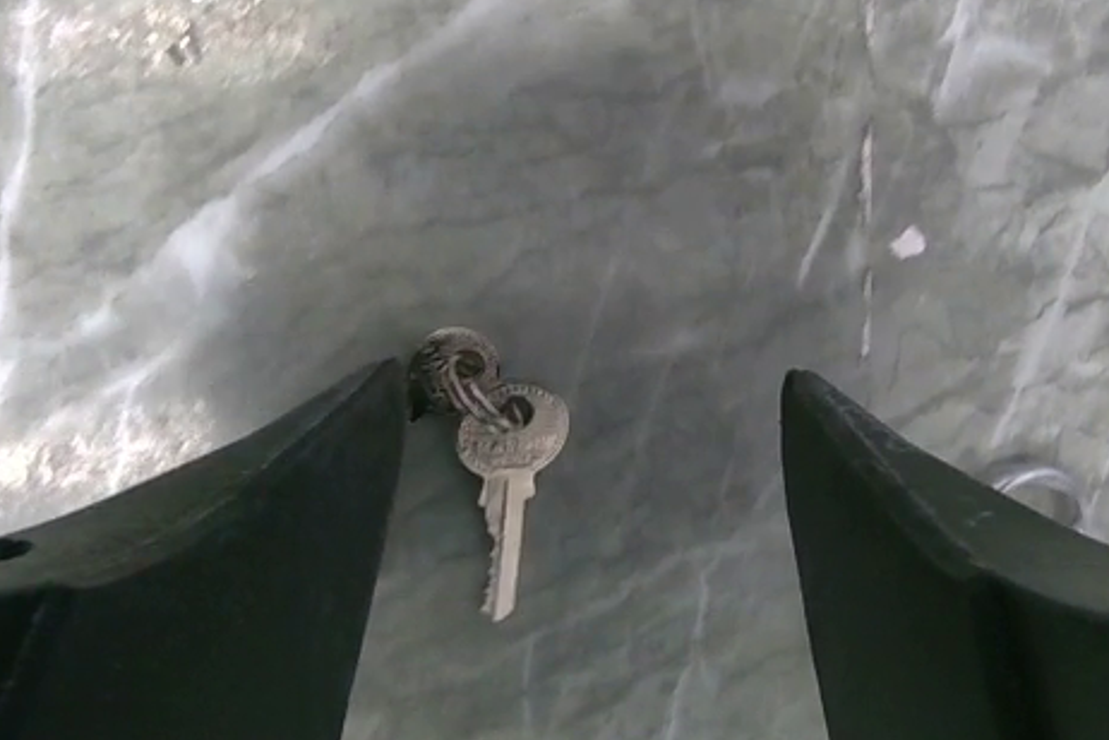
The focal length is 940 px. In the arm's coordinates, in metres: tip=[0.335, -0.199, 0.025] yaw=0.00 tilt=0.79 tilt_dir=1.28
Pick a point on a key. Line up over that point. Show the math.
Key: at (505, 460)
Spot straight below the gripper: (572, 367)
Offset right in the image ≈ -0.012 m
Offset up in the image ≈ -0.016 m
Image right, in the arm's axes = (cos(yaw), sin(yaw)) = (cos(0.00), sin(0.00)) = (1.000, 0.000)
Image up, in the arm's axes = (-sin(yaw), cos(yaw)) = (0.000, 1.000)
Move = offset right × image right + offset up × image up = -0.012 × (1.000, 0.000) + (-0.016) × (0.000, 1.000) = (-0.012, -0.016) m
Goal = tip + move = (0.335, -0.199) + (-0.012, -0.016) = (0.323, -0.215) m
Distance to move = √((-0.012)² + (-0.016)²) = 0.02000 m
Lined up to begin with (within 0.02 m)? 0.02000 ≥ 0.02, so no
